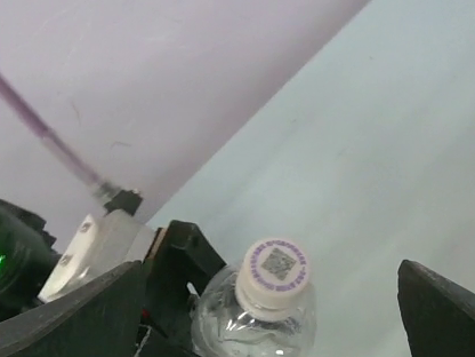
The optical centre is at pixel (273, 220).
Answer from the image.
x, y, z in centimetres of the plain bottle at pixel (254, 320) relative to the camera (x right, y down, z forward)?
(-0.9, 4.8, 21.4)

